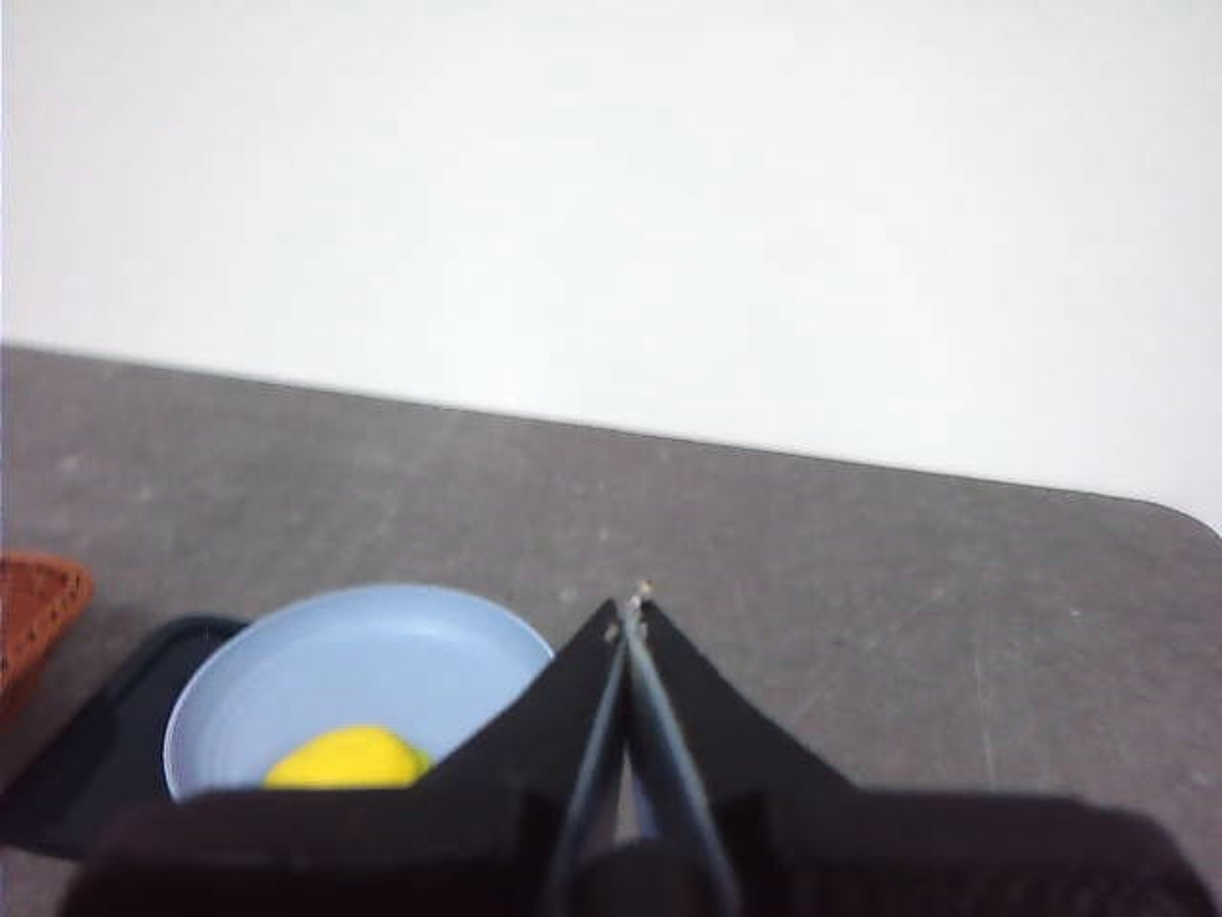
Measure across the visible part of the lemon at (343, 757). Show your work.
True span ≈ 6.2 cm
Edge pixels: (285, 757), (428, 757)
Span in the image = 428 − 285 = 143 px
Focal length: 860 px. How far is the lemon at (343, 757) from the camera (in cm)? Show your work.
Depth = focal length × true span / span in the image = 860 × 6.2 / 143 = 37.3 cm
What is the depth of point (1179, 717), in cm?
54.7
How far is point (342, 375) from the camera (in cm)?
82.8
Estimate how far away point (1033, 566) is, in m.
0.690
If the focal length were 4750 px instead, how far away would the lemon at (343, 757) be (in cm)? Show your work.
Depth = focal length × true span / span in the image = 4750 × 6.2 / 143 = 205.9 cm
